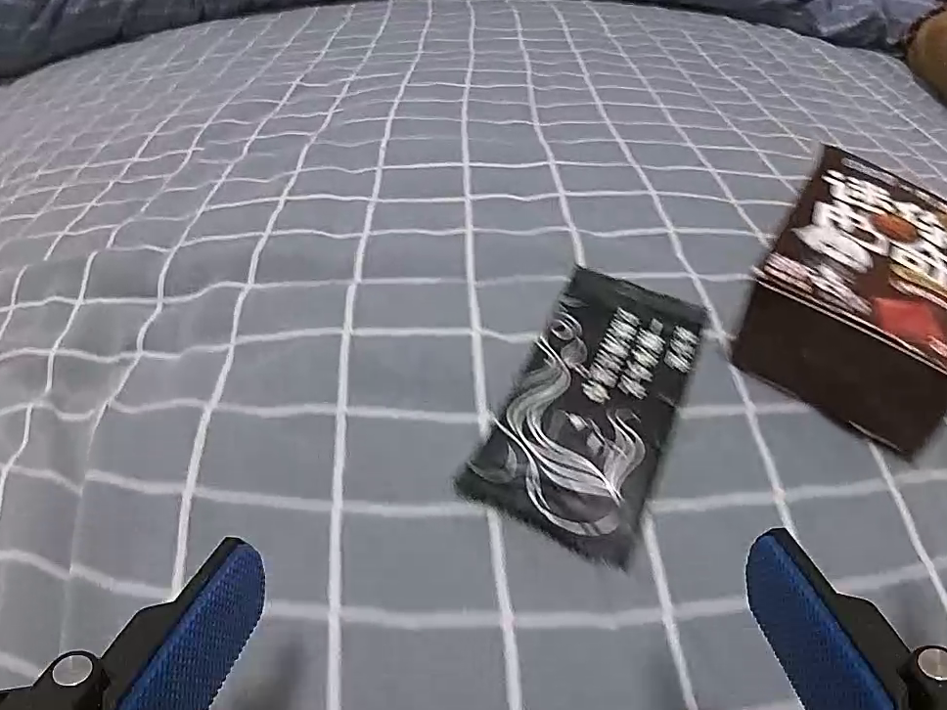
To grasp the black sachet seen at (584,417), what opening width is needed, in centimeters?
approx. 5.9 cm
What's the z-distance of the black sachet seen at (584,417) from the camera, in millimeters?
approx. 205 mm
